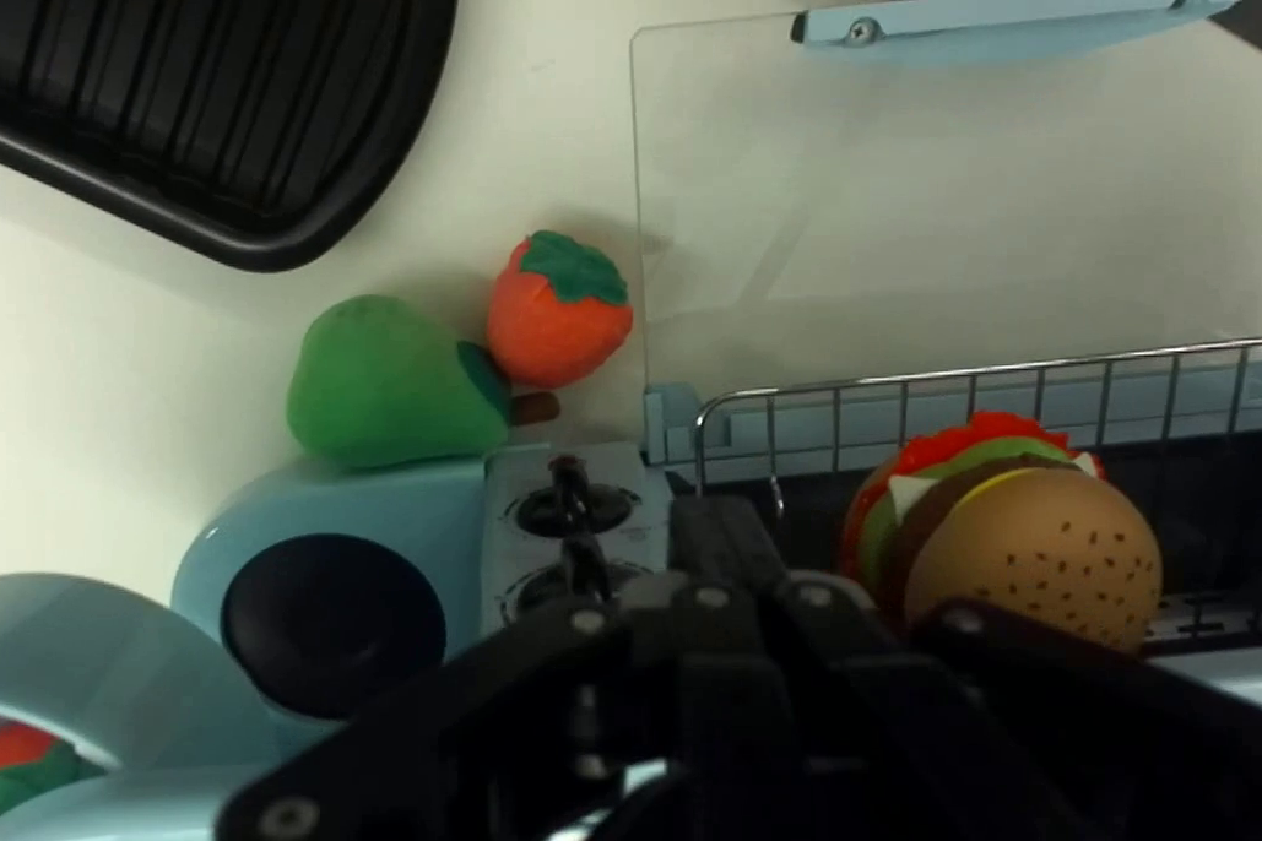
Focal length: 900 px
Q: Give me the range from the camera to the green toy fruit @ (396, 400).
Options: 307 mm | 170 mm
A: 307 mm
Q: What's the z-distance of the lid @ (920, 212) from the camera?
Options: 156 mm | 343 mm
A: 343 mm
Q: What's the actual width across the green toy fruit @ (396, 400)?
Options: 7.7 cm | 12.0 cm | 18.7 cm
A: 7.7 cm
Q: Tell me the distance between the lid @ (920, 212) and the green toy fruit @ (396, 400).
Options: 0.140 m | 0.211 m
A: 0.211 m
